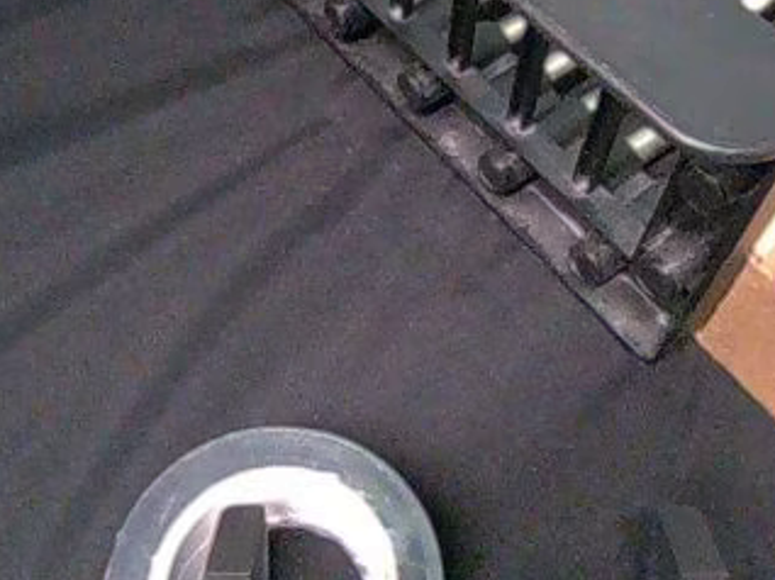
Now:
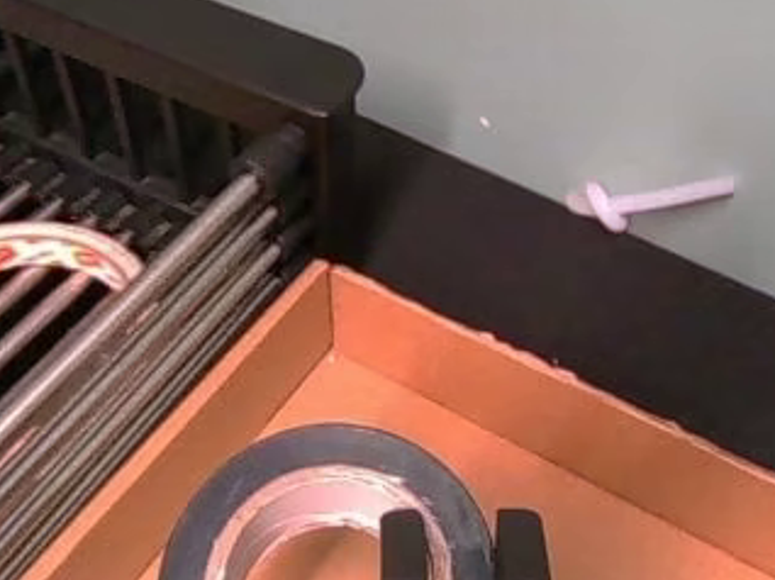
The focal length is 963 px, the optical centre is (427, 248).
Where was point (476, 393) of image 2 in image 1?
out of view
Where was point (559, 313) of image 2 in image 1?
out of view
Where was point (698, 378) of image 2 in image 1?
out of view
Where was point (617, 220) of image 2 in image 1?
out of view
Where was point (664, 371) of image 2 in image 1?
out of view
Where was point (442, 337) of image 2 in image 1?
out of view
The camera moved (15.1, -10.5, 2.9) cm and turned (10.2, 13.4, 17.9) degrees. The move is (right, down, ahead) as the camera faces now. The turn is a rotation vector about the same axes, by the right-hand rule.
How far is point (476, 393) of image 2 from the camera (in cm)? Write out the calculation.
Match in image 1: out of view, so can't triangulate
Depth ≈ 28.9 cm
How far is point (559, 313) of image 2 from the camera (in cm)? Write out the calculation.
Match in image 1: out of view, so can't triangulate
Depth ≈ 33.4 cm
